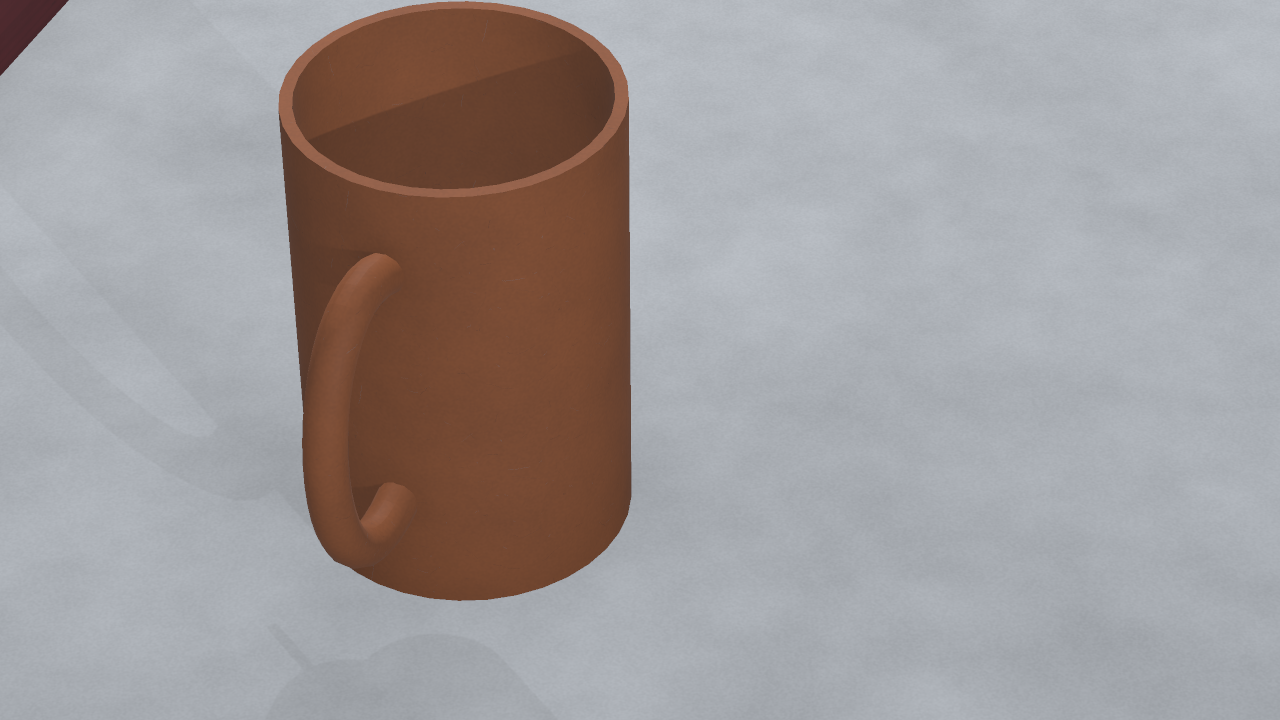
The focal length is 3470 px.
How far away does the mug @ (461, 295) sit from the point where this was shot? 29.4 inches
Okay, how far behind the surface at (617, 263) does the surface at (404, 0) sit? 9.1 inches
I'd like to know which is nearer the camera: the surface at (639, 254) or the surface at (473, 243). the surface at (473, 243)
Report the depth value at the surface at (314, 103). 30.7 inches
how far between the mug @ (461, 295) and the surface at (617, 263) 1.7 inches
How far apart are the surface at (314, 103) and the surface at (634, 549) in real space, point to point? 5.1 inches
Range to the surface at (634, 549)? 32.1 inches
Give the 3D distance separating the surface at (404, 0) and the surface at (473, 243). 11.0 inches
